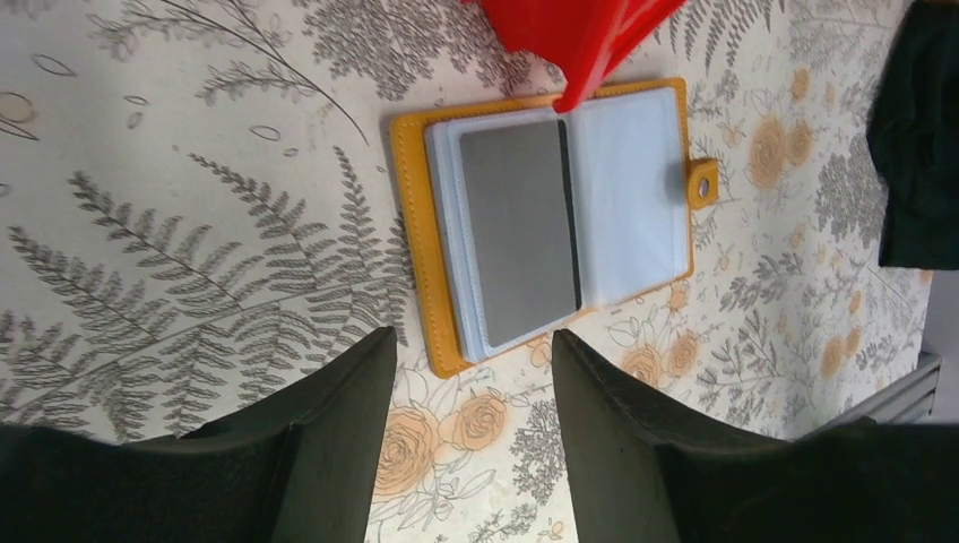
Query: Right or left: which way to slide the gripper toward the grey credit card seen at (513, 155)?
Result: right
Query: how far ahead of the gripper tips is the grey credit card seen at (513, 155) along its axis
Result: 7.7 centimeters
